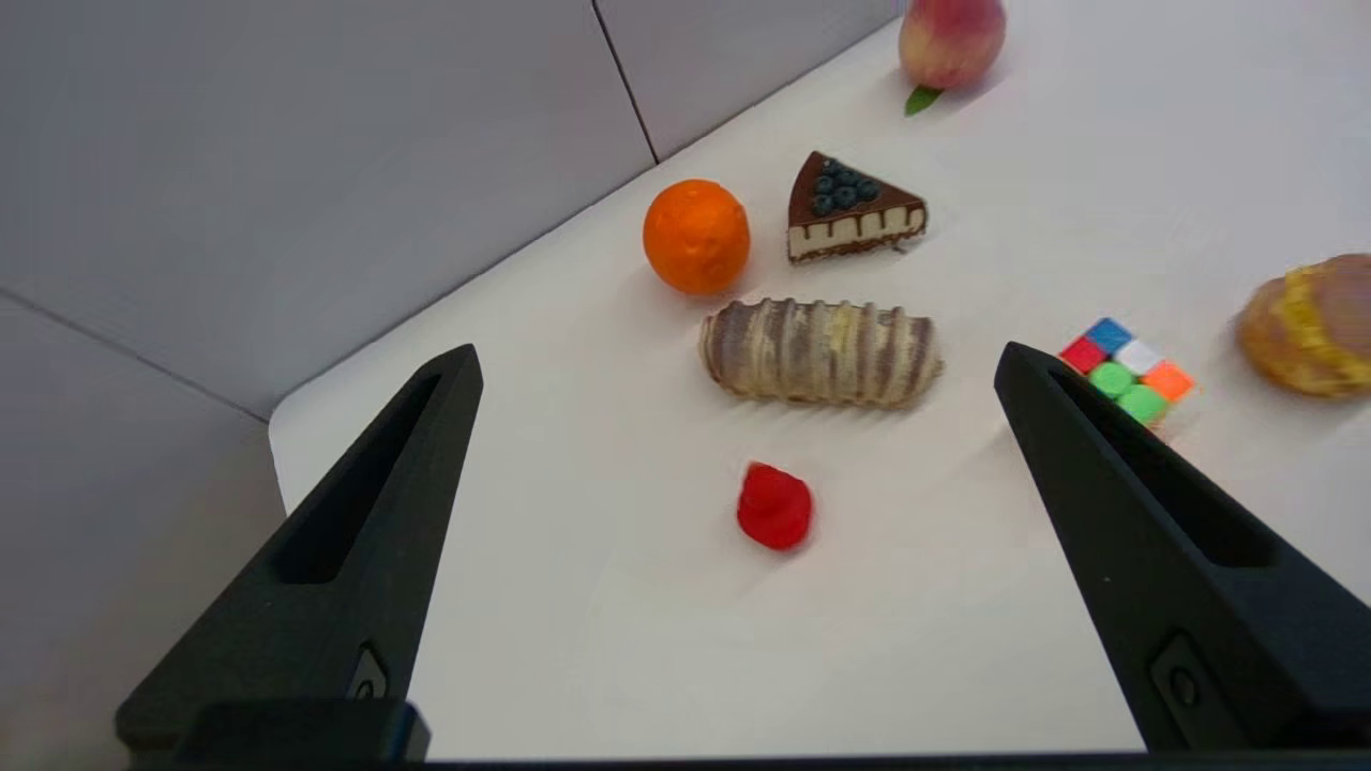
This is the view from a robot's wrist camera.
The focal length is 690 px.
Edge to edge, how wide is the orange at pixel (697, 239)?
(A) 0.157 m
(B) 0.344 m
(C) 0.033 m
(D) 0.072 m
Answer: (D)
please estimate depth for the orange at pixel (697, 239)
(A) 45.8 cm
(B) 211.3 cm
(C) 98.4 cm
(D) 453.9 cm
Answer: (A)
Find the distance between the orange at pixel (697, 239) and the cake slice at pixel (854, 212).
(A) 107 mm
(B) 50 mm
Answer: (A)
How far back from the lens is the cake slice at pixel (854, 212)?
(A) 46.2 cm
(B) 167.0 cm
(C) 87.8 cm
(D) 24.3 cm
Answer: (A)
